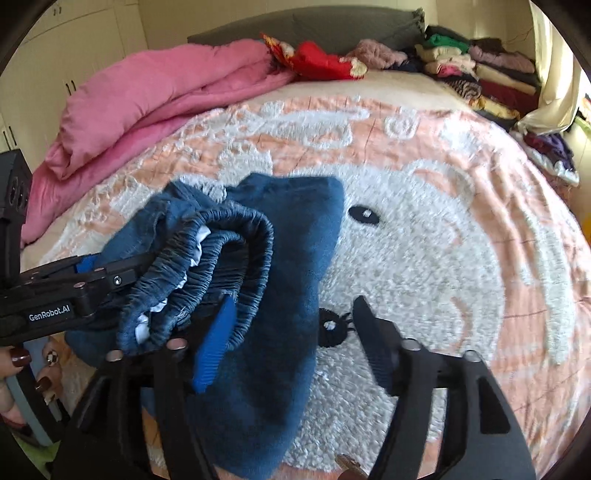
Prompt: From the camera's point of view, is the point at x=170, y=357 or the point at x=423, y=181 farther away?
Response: the point at x=423, y=181

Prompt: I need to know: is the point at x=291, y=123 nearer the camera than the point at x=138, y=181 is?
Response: nope

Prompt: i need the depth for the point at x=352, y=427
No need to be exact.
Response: ~0.09 m

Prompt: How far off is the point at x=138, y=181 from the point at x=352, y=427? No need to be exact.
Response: ~0.43 m

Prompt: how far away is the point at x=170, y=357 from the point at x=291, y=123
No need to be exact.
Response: ~0.41 m

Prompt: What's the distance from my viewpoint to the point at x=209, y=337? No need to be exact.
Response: ~0.08 m

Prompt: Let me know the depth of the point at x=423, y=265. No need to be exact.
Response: ~0.15 m

